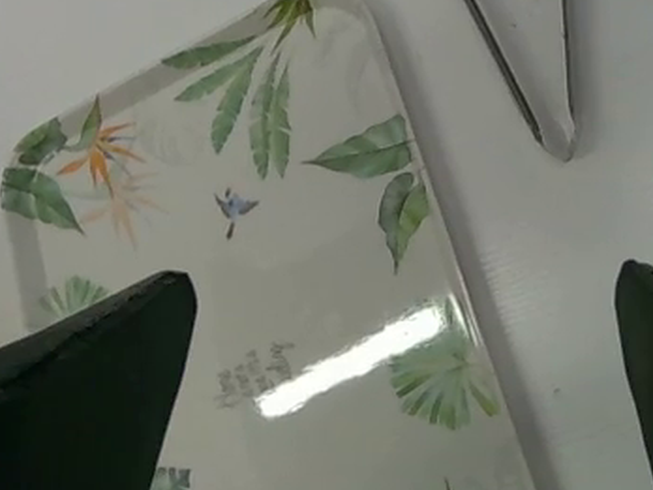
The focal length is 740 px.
distance the point at (160, 44) to the point at (593, 25) (cm): 29
the point at (19, 169) camera distance (cm): 55
3D dist the point at (19, 169) to the point at (346, 466) (cm): 31
the point at (346, 466) z-depth (cm): 43
